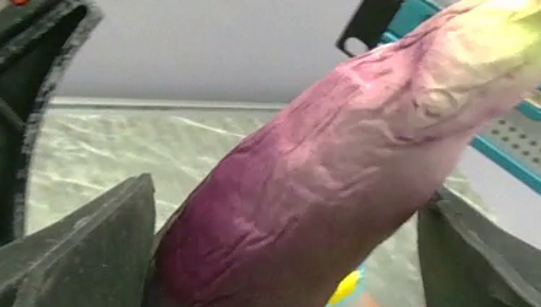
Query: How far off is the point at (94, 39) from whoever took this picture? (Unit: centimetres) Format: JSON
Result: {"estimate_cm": 64.9}
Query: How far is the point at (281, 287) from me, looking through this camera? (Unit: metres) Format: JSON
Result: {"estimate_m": 0.130}
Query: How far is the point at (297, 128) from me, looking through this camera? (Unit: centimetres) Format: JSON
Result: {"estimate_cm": 12.0}
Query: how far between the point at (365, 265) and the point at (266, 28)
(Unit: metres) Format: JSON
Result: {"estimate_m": 0.296}
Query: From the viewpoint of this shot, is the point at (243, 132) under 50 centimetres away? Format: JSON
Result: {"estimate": false}
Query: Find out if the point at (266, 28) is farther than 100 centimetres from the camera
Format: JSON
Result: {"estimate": false}
